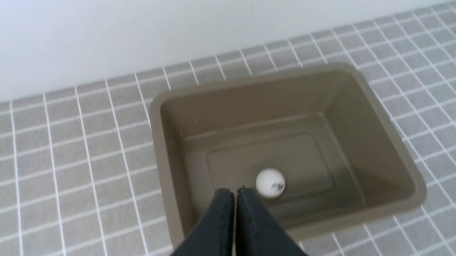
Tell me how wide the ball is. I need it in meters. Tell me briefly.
0.042 m wide.

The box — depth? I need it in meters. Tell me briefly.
Somewhere near 0.424 m.

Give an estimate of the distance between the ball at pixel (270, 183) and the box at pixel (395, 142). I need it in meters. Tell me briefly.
0.173 m or so.

